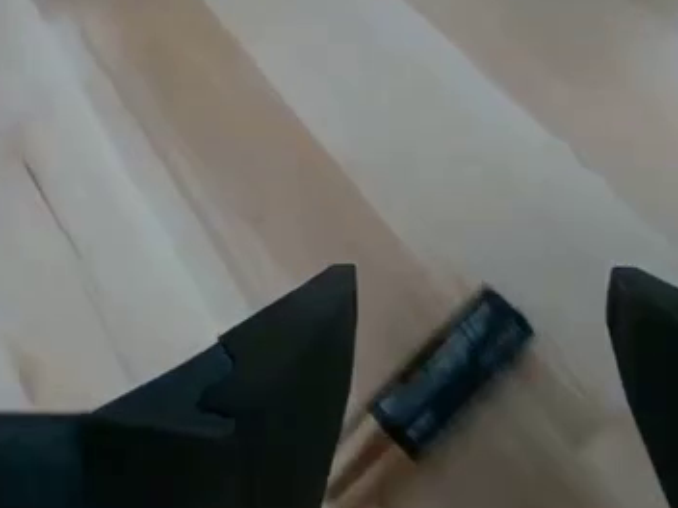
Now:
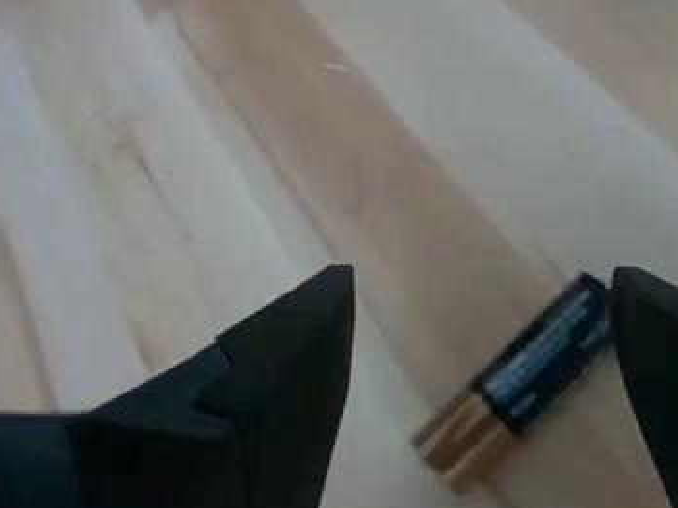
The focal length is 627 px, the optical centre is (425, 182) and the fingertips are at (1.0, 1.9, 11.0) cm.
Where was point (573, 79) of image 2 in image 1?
[482, 90]
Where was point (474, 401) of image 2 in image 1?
[369, 422]
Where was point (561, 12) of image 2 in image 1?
[473, 22]
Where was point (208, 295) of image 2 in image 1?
[101, 314]
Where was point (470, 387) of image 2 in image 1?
[366, 408]
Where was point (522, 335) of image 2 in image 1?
[419, 352]
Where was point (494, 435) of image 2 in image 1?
[389, 458]
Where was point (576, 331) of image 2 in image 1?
[475, 347]
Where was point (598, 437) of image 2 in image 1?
[503, 456]
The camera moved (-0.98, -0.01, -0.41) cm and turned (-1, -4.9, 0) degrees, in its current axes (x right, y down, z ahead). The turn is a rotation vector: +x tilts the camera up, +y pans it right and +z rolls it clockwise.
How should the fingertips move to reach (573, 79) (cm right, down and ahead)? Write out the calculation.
Same point in image 1: (482, 90)
Lens distortion: small
Without the rotation = (482, 90) rotated by (1, 4.9, 0) degrees = (537, 78)
Parallax in x = 537 - 573 = -36 px
Pixels from centre = 537 - 425 = 112 px
Depth = (focal length * move right - pixels from centre * move ahead) / parallax = (627 * (-0.98) - 112 * (-0.41)) / (-36) = (-614.46 - (-45.92)) / (-36) = -568.54 / (-36) = 15.8 cm
Right of the camera = (x - centre x) * depth / focal length = (573 - 425) * 15.8 / 627 = 3.7 cm
Down from the camera = (y - centre y) * depth / focal length = (79 - 182) * 15.8 / 627 = -2.6 cm
Offset = (right, down, depth) - fingertips = (3.7, -2.6, 15.8) - (1.0, 1.9, 11.0) = (2.7, -4.5, 4.8) cm
Between the fingers? no
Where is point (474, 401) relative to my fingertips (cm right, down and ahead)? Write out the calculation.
Same point in image 1: (369, 422)
Lens distortion: small
Without the rotation = (369, 422) rotated by (1, 4.9, 0) degrees = (423, 409)
Parallax in x = 423 - 474 = -51 px
Pixels from centre = 423 - 425 = -2 px
Depth = (focal length * move right - pixels from centre * move ahead) / parallax = (627 * (-0.98) - (-2) * (-0.41)) / (-51) = (-614.46 - 0.82) / (-51) = -615.28 / (-51) = 12.1 cm
Right of the camera = (x - centre x) * depth / focal length = (474 - 425) * 12.1 / 627 = 0.9 cm
Down from the camera = (y - centre y) * depth / focal length = (401 - 182) * 12.1 / 627 = 4.2 cm
Offset = (right, down, depth) - fingertips = (0.9, 4.2, 12.1) - (1.0, 1.9, 11.0) = (-0.1, 2.3, 1.1) cm
Between the fingers? no
